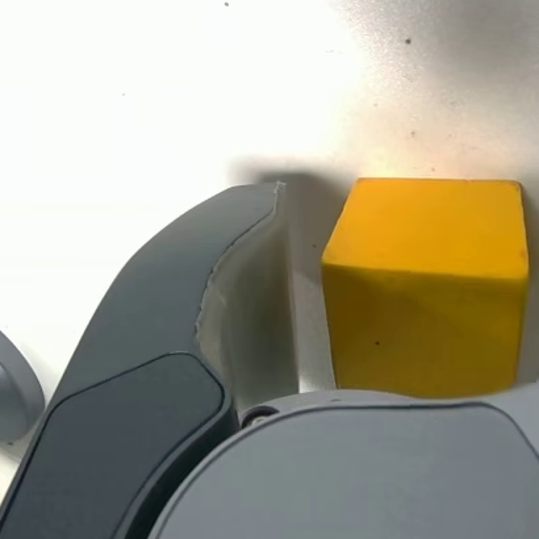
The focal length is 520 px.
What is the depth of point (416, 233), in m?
0.111
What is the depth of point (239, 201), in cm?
11.0
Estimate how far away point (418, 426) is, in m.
0.058
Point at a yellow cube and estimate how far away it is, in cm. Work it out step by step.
Location: (429, 301)
Edges: (324, 285), (528, 290)
Apparent span = √((528 − 324)² + (290 − 285)²) = 204 px
True span ≈ 4.0 cm
Distance = focal length × true span / apparent span = 520 × 4.0 / 204 = 10.2 cm
